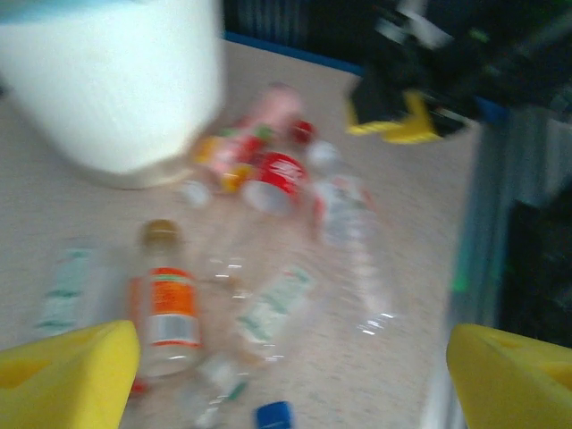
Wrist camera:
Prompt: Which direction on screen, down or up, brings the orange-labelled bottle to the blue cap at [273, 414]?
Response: Down.

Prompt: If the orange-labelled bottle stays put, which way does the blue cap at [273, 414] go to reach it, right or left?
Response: Left.

